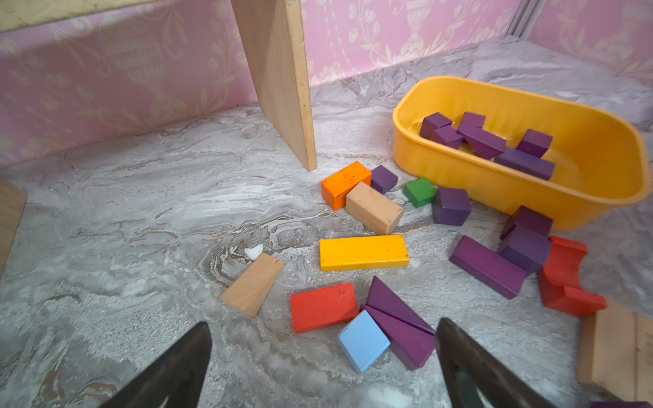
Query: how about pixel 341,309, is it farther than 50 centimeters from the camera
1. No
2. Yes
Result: 1.
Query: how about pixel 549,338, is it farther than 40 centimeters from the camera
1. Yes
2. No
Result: 2.
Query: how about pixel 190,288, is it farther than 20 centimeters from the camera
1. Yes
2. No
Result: 1.
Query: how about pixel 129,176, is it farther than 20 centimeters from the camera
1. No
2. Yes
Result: 2.
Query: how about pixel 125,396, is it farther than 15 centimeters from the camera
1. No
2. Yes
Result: 1.
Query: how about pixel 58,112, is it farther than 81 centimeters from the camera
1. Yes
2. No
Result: 2.
